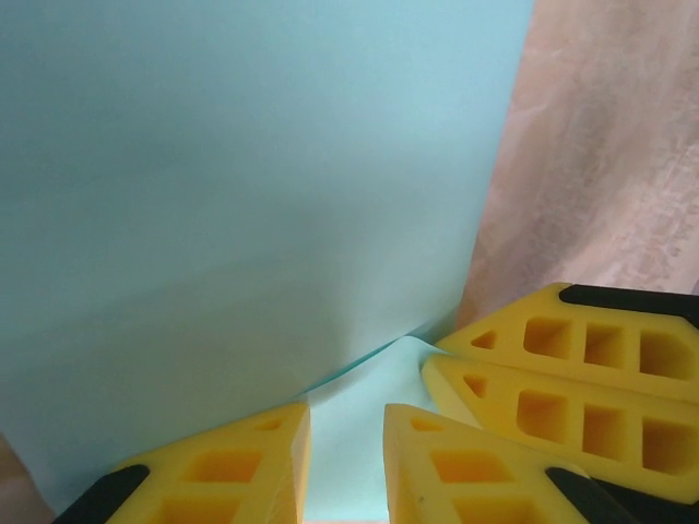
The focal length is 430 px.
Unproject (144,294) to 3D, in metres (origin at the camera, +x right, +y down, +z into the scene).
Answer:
(-0.027, 0.004, 0.058)

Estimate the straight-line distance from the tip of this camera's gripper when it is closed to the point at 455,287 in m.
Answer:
0.05

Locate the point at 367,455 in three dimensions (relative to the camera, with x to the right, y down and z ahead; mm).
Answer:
(7, 50, 112)

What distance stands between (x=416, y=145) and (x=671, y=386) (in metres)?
0.07

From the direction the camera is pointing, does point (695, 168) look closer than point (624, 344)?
No

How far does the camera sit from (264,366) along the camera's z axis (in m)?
0.08

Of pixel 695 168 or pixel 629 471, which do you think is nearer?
pixel 629 471

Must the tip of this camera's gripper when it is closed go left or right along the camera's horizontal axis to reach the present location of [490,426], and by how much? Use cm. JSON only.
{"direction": "right", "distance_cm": 2.8}

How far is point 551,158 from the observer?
125mm

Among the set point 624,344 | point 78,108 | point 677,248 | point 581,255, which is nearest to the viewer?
point 78,108

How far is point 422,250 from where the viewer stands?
97 millimetres

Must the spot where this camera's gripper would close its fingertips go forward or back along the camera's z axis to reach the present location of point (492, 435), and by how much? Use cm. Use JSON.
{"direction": "back", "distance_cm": 2.0}

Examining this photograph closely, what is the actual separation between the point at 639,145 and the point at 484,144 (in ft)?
0.39

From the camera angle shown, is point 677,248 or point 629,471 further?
point 677,248

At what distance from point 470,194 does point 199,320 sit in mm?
69

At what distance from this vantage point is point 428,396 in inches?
4.29

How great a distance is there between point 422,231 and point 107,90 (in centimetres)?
6.5

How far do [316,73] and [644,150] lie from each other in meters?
0.18

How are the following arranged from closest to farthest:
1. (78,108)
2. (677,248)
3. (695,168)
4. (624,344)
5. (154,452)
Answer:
(78,108)
(154,452)
(624,344)
(695,168)
(677,248)

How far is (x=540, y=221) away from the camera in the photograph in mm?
137

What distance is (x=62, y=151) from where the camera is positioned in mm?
47

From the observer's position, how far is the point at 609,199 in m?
0.17

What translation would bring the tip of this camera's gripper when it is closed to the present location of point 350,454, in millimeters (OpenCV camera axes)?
(1, 13, 13)

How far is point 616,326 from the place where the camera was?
9.3cm

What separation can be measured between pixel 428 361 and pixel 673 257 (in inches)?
12.82

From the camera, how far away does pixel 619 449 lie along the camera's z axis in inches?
3.02

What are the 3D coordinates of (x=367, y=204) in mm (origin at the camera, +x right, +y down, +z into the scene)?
(5, -11, 79)
